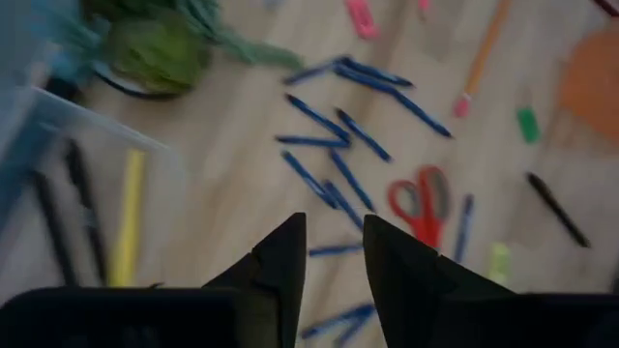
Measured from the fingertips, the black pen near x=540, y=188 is 43.7 centimeters away.
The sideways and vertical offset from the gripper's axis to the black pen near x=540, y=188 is 30.2 centimeters right and 10.4 centimeters down.
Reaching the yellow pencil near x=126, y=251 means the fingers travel 18.5 centimeters left, 11.1 centimeters down and 15.3 centimeters forward.
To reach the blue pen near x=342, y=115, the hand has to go right.
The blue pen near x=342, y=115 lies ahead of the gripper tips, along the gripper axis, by 26.3 centimeters.
